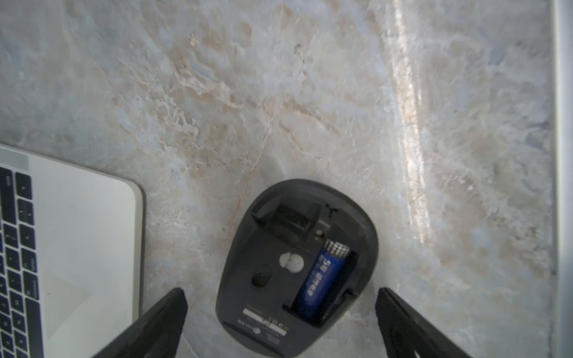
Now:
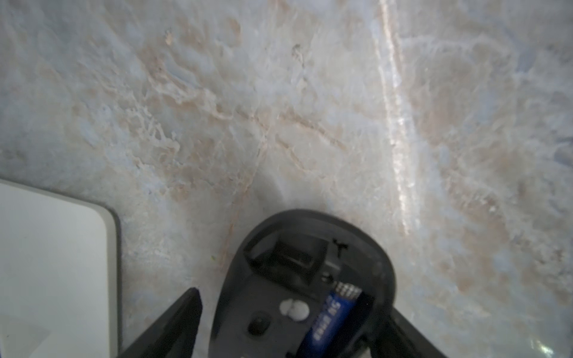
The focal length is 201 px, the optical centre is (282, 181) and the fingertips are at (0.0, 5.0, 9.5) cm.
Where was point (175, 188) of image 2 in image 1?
[193, 167]
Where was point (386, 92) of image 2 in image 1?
[375, 84]
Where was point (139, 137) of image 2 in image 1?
[165, 123]
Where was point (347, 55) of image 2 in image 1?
[341, 52]
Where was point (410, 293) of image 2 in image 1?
[396, 265]
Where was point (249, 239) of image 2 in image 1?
[256, 202]
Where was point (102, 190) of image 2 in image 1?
[132, 169]
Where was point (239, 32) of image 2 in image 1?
[250, 34]
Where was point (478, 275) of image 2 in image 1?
[459, 250]
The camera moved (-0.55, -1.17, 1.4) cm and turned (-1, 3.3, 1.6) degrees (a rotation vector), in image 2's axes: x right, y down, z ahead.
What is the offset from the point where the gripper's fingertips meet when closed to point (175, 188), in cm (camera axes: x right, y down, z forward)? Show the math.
Same point in image 1: (193, 167)
Lens distortion: small
Without the rotation = (193, 167) rotated by (1, -3.3, -1.6) degrees = (178, 166)
Parallax in y = 166 - 188 = -22 px
Pixels from centre = 166 - 181 = -15 px
Depth = (focal length * move down - pixels from centre * move ahead) / parallax = (201 * (-1.17) - (-15) * 1.4) / (-22) = (-235.17 - (-21)) / (-22) = -214.17 / (-22) = 9.7 cm
Right of the camera = (x - centre x) * depth / focal length = (175 - 282) * 9.7 / 201 = -5.2 cm
Down from the camera = (y - centre y) * depth / focal length = (188 - 181) * 9.7 / 201 = 0.3 cm
Offset = (right, down, depth) - fingertips = (-5.2, 0.3, 9.7) - (0.0, 5.0, 9.5) = (-5.2, -4.7, 0.2) cm
Between the fingers? no
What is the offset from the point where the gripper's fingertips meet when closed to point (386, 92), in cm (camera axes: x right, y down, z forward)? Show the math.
Same point in image 1: (375, 84)
Lens distortion: small
Without the rotation = (375, 84) rotated by (1, -3.3, -1.6) degrees = (359, 80)
Parallax in x = 359 - 386 = -27 px
Pixels from centre = 359 - 282 = 77 px
Depth = (focal length * move right - pixels from centre * move ahead) / parallax = (201 * (-0.55) - 77 * 1.4) / (-27) = (-110.55 - 107.8) / (-27) = -218.35 / (-27) = 8.1 cm
Right of the camera: about 4.2 cm
Down from the camera: about -3.4 cm
Offset = (right, down, depth) - fingertips = (4.2, -3.4, 8.1) - (0.0, 5.0, 9.5) = (4.2, -8.4, -1.4) cm
Between the fingers? no
